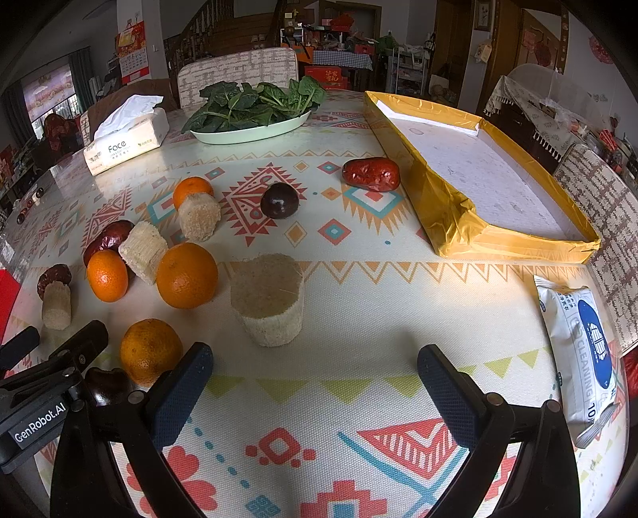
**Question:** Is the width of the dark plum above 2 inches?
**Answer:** Nope

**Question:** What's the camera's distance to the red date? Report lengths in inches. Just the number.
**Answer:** 6.7

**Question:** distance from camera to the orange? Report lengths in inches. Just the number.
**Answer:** 4.2

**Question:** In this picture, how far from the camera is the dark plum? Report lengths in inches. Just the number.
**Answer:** 6.0

